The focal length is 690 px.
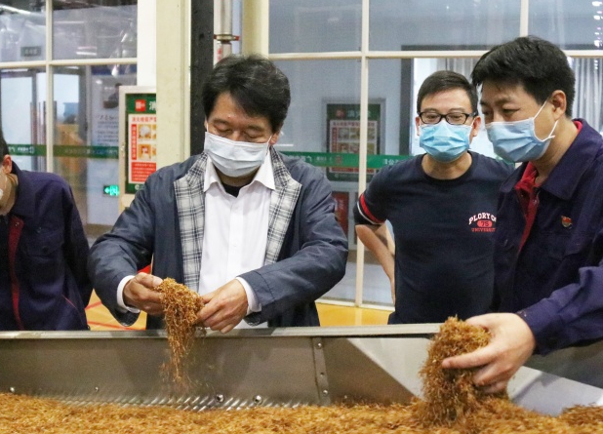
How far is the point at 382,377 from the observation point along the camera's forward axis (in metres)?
1.78

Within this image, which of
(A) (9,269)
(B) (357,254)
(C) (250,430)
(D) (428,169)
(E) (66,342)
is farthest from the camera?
(B) (357,254)

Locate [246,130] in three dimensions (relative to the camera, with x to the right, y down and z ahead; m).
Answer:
(-0.17, -0.26, 2.06)

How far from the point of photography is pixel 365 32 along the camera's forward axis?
7228 mm

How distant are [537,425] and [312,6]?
6.56 meters

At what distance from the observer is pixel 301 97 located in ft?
25.5

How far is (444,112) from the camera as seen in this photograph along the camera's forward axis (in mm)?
2831

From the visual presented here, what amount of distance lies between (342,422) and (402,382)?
20 cm

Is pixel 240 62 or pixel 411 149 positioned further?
pixel 411 149

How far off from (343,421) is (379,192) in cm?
149

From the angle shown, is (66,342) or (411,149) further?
(411,149)

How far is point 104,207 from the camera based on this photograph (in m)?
9.33

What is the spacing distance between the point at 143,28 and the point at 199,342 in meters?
6.00

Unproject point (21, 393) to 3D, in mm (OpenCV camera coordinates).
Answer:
(-851, 538, 2042)

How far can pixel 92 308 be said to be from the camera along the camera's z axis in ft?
24.3

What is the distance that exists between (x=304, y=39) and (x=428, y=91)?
486cm

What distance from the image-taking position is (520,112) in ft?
5.99

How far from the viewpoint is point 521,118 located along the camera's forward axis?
6.00ft

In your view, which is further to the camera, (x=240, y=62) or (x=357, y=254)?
(x=357, y=254)

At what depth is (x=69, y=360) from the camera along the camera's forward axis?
78.2 inches

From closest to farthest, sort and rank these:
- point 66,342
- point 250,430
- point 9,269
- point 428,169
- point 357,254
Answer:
1. point 250,430
2. point 66,342
3. point 9,269
4. point 428,169
5. point 357,254

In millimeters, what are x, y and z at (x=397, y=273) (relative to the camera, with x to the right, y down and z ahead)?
(401, 238, 2923)

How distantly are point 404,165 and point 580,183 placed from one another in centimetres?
122
